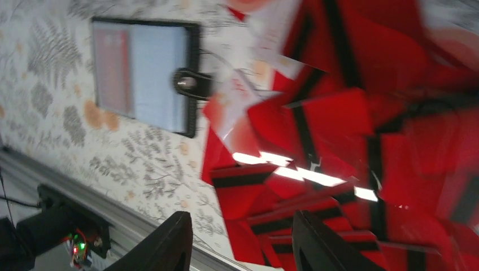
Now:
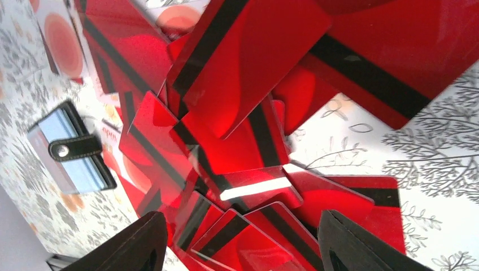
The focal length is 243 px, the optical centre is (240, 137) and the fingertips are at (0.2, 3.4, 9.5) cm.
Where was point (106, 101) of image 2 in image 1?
[265, 58]
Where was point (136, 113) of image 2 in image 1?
[320, 98]
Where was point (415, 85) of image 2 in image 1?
out of view
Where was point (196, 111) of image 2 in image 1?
[415, 140]
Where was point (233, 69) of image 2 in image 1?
out of view
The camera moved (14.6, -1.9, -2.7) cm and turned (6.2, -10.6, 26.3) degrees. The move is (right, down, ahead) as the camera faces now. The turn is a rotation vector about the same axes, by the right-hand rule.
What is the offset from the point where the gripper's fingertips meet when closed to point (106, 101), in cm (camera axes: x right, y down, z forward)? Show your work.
Match in image 1: (265, 58)
Lens distortion: small
Corrected for the turn = (265, 58) rotated by (-6.2, 10.6, -26.3) degrees = (277, 71)
Disparity in x = 277 - 106 = 171 px
Pixels from centre = 277 - 240 = 37 px
Depth = (focal length * move right - pixels from centre * move ahead) / disparity = (243 * 14.6 - 37 * (-2.7)) / 171 = (3547.8 - (-99.9)) / 171 = 3647.7 / 171 = 21.3 cm
Right of the camera: about -11.9 cm
Down from the camera: about -3.2 cm
Offset = (right, down, depth) - fingertips = (-11.9, -3.2, 21.3) - (0.2, 3.4, 9.5) = (-12.1, -6.6, 11.8) cm
Between the fingers? no
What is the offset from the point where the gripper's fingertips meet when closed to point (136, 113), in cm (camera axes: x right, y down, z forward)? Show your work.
Match in image 1: (320, 98)
Lens distortion: small
Corrected for the turn = (320, 98) rotated by (-6.2, 10.6, -26.3) degrees = (348, 78)
Disparity in x = 348 - 136 = 212 px
Pixels from centre = 348 - 240 = 108 px
Depth = (focal length * move right - pixels from centre * move ahead) / disparity = (243 * 14.6 - 108 * (-2.7)) / 212 = (3547.8 - (-291.6)) / 212 = 3839.4 / 212 = 18.1 cm
Right of the camera = (x - centre x) * depth / focal length = (136 - 240) * 18.1 / 243 = -7.7 cm
Down from the camera = (y - centre y) * depth / focal length = (113 - 137) * 18.1 / 243 = -1.8 cm
Offset = (right, down, depth) - fingertips = (-7.7, -1.8, 18.1) - (0.2, 3.4, 9.5) = (-7.9, -5.2, 8.6) cm
Between the fingers? no
